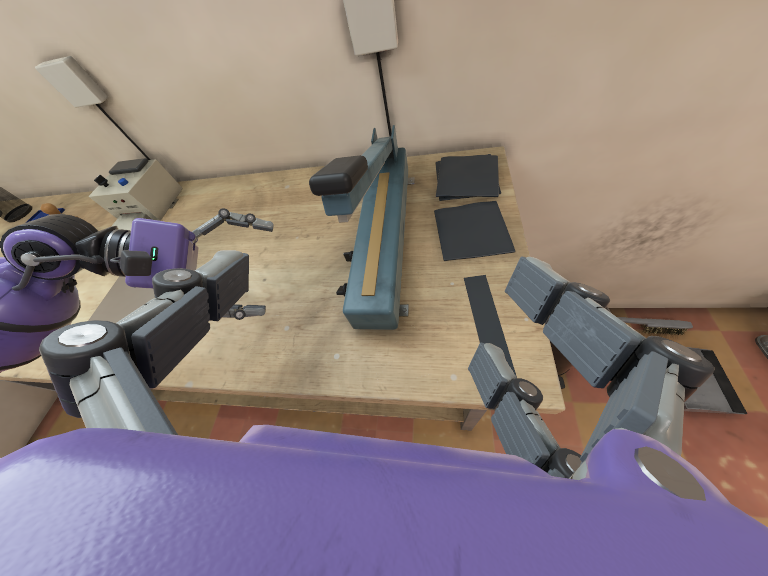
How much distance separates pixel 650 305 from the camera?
127.1cm

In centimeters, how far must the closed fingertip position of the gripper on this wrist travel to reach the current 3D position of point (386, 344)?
34.4

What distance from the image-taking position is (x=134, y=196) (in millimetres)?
725

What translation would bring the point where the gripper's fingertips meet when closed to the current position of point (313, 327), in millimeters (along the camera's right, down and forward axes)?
(-127, 69, 374)

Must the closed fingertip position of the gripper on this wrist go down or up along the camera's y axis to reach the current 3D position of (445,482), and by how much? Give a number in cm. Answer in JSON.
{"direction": "down", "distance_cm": 1.7}

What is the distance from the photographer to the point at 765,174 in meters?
0.715

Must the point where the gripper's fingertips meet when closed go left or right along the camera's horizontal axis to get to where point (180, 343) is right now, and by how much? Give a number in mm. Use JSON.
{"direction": "left", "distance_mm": 63}

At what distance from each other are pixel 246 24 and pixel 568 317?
2.529 feet

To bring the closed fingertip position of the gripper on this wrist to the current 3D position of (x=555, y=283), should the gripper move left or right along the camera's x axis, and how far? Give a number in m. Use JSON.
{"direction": "right", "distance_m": 0.073}

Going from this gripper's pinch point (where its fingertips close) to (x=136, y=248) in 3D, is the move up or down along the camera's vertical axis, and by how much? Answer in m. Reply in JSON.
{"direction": "up", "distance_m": 0.054}

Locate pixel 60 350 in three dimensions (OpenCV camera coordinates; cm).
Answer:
(-7.5, 1.5, 6.5)

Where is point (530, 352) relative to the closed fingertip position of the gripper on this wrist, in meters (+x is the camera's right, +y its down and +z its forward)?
(0.228, 0.095, 0.284)

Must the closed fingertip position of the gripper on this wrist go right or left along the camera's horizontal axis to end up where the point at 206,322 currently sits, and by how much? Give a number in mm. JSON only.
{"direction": "left", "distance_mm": 64}

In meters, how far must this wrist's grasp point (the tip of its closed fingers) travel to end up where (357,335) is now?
0.361

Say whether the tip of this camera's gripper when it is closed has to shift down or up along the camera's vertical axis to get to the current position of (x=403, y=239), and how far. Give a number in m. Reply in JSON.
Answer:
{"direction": "up", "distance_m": 0.104}

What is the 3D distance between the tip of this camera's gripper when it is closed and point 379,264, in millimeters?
340

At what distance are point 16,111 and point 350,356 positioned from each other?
112.2cm

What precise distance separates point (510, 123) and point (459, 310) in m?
0.493

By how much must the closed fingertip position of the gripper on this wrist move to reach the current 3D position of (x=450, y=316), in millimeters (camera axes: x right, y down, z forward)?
(119, 45, 338)

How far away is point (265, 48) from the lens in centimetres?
58.2
